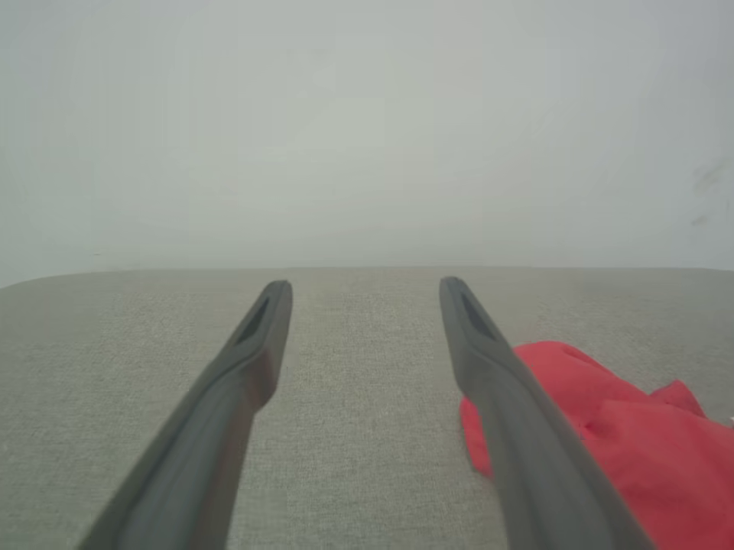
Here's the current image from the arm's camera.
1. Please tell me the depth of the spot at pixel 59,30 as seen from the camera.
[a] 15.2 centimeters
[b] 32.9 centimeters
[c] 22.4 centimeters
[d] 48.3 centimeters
[d] 48.3 centimeters
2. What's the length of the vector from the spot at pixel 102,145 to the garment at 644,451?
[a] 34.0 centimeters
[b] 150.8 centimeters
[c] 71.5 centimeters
[c] 71.5 centimeters
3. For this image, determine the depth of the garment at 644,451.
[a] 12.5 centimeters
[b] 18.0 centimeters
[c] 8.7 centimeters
[b] 18.0 centimeters
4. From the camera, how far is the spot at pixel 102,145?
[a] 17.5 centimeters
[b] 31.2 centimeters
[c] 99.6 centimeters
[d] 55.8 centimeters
[d] 55.8 centimeters
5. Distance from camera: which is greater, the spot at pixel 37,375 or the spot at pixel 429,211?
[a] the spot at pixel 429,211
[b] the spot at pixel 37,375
[a] the spot at pixel 429,211
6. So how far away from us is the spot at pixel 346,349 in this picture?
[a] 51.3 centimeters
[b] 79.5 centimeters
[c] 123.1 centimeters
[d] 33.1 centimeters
[d] 33.1 centimeters
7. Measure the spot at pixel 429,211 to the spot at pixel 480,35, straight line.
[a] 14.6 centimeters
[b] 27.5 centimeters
[b] 27.5 centimeters
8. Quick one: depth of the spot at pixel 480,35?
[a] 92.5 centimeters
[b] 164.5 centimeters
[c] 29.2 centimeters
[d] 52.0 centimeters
[d] 52.0 centimeters
